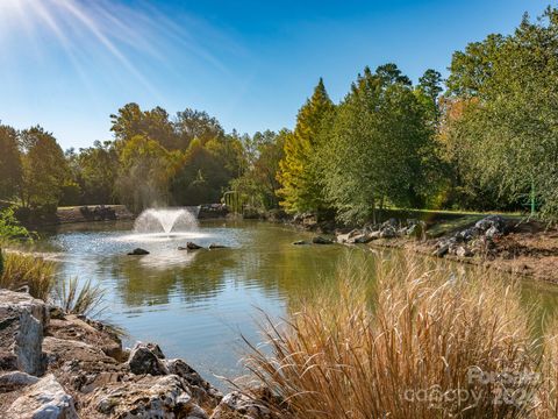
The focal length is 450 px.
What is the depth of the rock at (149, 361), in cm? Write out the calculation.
Edge pixels: (128, 359), (164, 359)
True size ≈ 32.0 cm
Apparent size = 164 − 128 = 36 px
Depth = focal length × true size / apparent size = 450 × 32.0 / 36 = 400.0 cm
